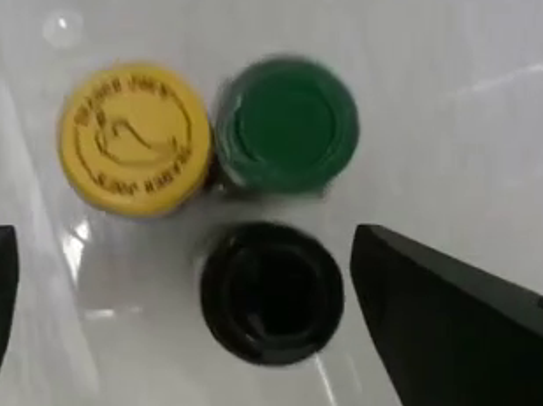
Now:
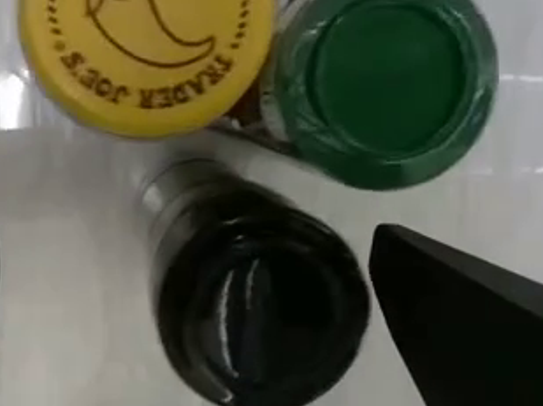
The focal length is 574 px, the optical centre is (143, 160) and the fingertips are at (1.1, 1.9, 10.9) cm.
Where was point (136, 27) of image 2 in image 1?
[129, 148]
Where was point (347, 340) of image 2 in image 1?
[331, 298]
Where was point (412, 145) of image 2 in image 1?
[316, 158]
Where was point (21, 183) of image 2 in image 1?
[100, 284]
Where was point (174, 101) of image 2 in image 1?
[165, 182]
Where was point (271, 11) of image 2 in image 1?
[203, 112]
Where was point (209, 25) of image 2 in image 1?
[170, 133]
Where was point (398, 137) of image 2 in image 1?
[306, 157]
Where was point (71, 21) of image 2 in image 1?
[92, 159]
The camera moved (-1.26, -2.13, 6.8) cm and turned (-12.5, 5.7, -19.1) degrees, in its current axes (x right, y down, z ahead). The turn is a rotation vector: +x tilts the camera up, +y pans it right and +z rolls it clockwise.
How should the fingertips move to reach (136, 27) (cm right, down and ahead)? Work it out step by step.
Match in image 1: (129, 148)
Lens distortion: small
Corrected for the turn = (129, 148) rotated by (12.5, -5.7, 19.1) degrees = (97, 8)
Parallax in x = 97 - 136 = -39 px
Pixels from centre = 97 - 143 = -46 px
Depth = (focal length × move right - pixels from centre × move ahead) / parallax = (574 × (-1.26) - (-46) × 6.8) / (-39) = (-723.24 - (-312.8)) / (-39) = -410.44 / (-39) = 10.5 cm
Right of the camera = (x - centre x) × depth / focal length = (136 - 143) × 10.5 / 574 = -0.1 cm
Down from the camera = (y - centre y) × depth / focal length = (27 - 160) × 10.5 / 574 = -2.4 cm
From the fingertips = (right, down, depth) - fingertips = (-0.1, -2.4, 10.5) - (1.1, 1.9, 10.9) = (-1.2, -4.3, -0.4) cm
Would closing now pinch that exact spot? no
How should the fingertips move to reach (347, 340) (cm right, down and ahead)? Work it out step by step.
Match in image 1: (331, 298)
Lens distortion: small
Corrected for the turn = (331, 298) rotated by (12.5, -5.7, 19.1) degrees = (233, 212)
Parallax in y = 212 - 340 = -128 px
Pixels from centre = 212 - 160 = 52 px
Depth = (focal length × move down - pixels from centre × move ahead) / parallax = (574 × (-2.13) - 52 × 6.8) / (-128) = (-1222.62 - 353.6) / (-128) = -1576.22 / (-128) = 12.3 cm
Right of the camera = (x - centre x) × depth / focal length = (347 - 143) × 12.3 / 574 = 4.4 cm
Down from the camera = (y - centre y) × depth / focal length = (340 - 160) × 12.3 / 574 = 3.9 cm
From the fingertips = (right, down, depth) - fingertips = (4.4, 3.9, 12.3) - (1.1, 1.9, 10.9) = (3.3, 2.0, 1.4) cm
Would closing now pinch that exact spot? no
